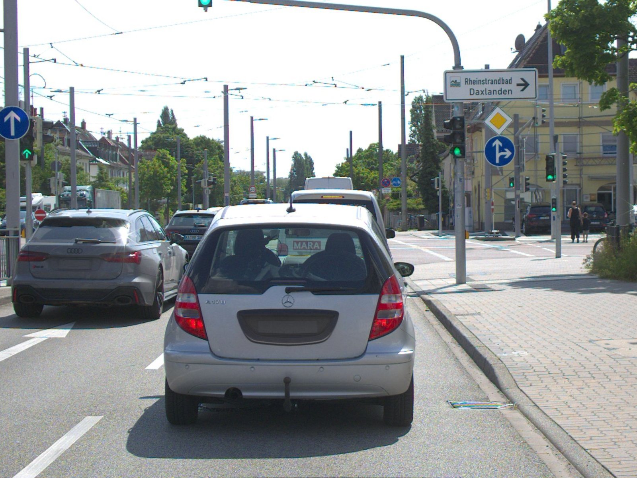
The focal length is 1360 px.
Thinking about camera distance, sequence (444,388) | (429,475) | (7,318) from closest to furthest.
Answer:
(429,475), (444,388), (7,318)

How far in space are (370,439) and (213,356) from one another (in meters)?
1.18

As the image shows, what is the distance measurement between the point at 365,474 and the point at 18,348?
22.8 feet

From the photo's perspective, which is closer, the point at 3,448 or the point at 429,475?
the point at 429,475

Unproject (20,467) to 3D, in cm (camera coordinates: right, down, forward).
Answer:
(-176, 134, 808)

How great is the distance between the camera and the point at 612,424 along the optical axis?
962 centimetres

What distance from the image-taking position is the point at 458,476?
7.99m

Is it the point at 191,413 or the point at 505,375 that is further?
the point at 505,375

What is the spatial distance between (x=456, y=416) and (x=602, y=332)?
5.41 m

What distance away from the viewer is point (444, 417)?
10266 millimetres

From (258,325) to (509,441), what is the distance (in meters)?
1.85

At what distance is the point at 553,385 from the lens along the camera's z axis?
11.7 metres

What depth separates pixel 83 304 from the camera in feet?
57.6

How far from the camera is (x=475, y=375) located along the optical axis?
1277cm

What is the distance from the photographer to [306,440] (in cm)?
909

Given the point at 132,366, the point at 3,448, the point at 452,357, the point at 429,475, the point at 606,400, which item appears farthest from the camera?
the point at 452,357

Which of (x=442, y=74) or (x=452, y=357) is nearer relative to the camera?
(x=452, y=357)

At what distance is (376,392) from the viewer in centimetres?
886

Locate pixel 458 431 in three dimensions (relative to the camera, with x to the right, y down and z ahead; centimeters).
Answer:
(99, 134, 959)

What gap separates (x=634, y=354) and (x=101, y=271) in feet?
23.4

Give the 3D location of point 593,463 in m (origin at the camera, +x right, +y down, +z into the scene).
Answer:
(1.67, 1.36, 8.31)

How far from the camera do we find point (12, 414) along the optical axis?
10.2 metres

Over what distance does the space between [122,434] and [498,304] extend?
36.2ft
